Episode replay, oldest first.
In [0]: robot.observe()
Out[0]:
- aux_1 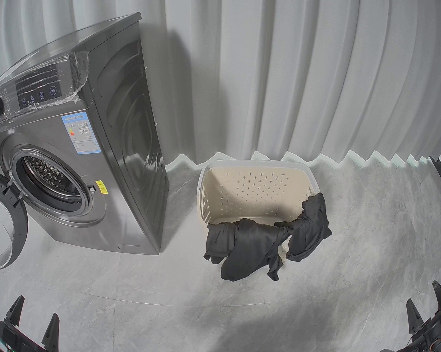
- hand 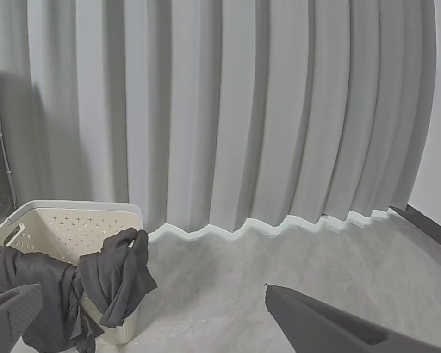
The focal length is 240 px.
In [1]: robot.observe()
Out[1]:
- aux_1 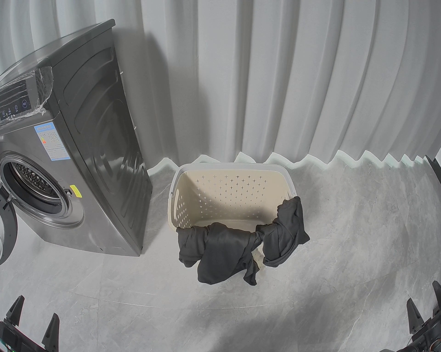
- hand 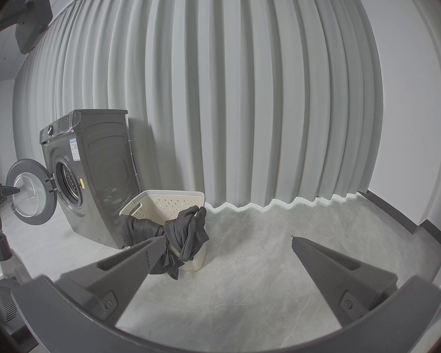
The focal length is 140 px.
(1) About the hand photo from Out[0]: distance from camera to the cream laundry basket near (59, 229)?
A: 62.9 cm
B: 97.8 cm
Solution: A
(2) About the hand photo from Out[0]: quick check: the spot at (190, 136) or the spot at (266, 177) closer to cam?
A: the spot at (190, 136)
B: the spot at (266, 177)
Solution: A
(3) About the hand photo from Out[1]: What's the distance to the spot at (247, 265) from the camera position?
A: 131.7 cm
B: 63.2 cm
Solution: B
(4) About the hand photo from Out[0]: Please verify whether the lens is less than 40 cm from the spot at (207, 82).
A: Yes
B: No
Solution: B
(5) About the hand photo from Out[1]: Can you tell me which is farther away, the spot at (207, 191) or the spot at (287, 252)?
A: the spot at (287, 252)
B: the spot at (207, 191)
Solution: B
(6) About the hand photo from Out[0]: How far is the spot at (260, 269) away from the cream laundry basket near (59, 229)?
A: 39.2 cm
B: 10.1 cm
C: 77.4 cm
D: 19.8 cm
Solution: C
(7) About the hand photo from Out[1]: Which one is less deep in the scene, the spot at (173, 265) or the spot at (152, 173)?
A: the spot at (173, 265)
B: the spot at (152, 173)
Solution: A
